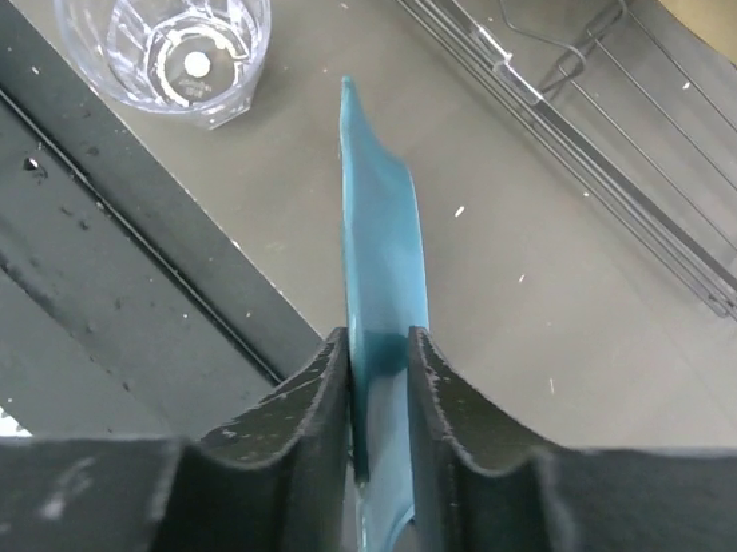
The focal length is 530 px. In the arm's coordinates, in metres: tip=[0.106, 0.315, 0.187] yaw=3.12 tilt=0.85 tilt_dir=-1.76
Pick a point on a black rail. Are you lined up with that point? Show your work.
Black rail: pixel (86, 290)
Going straight down, the gripper lands at: (380, 338)
Gap right in the image ≈ -0.137 m
Gap up in the image ≈ 0.000 m
Image right, in the arm's axes = (cos(yaw), sin(yaw)) = (cos(3.12), sin(3.12)) = (-1.000, 0.022)
Image up, in the arm's axes = (-sin(yaw), cos(yaw)) = (-0.022, -1.000)
Move = gap right · image right + gap up · image up = -0.137 · (-1.000, 0.022) + 0.000 · (-0.022, -1.000) = (0.137, -0.003) m
Goal = tip + move = (0.106, 0.315) + (0.137, -0.003) = (0.243, 0.312) m
Distance to move = √(0.137² + (-0.003)²) = 0.137 m
Lined up (within 0.02 m)? 0.137 ≥ 0.02, so no
